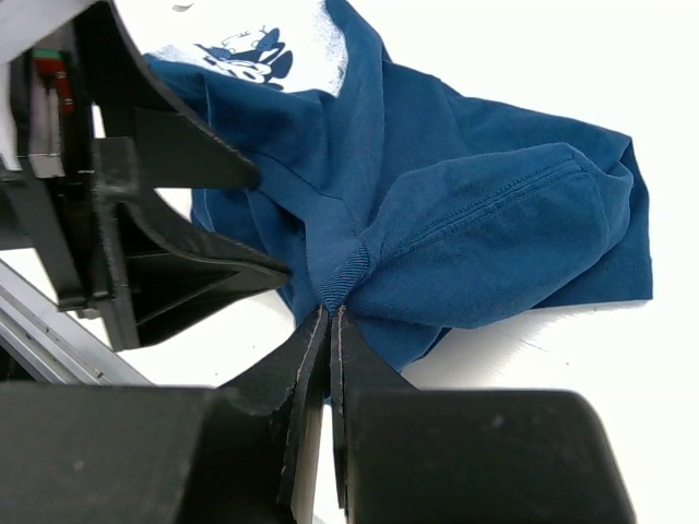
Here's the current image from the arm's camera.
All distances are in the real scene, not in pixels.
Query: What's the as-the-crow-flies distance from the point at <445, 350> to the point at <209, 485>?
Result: 25 cm
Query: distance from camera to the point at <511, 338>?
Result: 26 cm
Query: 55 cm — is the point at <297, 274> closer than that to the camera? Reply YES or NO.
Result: YES
